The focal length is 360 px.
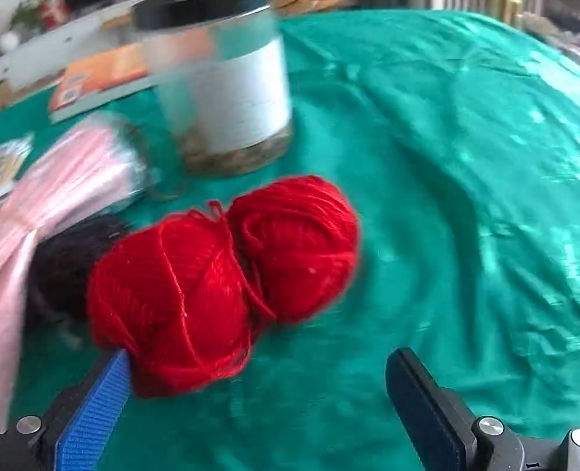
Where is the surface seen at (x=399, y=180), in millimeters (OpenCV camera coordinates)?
(69, -34, 216)

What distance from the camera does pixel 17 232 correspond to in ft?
0.445

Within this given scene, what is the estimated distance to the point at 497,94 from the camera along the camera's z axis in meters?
0.300

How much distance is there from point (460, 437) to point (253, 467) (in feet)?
0.274

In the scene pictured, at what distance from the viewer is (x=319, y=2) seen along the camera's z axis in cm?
158.0

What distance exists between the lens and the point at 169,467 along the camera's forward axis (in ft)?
0.378

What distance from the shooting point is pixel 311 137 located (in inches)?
10.09

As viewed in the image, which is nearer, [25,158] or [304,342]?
[304,342]

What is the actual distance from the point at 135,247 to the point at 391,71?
31.9 centimetres

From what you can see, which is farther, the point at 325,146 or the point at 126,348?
the point at 325,146

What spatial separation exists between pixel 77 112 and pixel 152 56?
220 millimetres

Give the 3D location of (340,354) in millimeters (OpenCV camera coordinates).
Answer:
(22, 50, 146)

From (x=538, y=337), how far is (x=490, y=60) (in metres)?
0.379

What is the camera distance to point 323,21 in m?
0.482

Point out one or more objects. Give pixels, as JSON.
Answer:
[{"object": "clear jar", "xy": [219, 83]}]

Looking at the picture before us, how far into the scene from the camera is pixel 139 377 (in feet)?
0.356

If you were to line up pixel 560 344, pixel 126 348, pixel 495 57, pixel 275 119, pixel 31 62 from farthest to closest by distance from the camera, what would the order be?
pixel 31 62
pixel 495 57
pixel 275 119
pixel 560 344
pixel 126 348

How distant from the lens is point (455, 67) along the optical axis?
1.124 ft
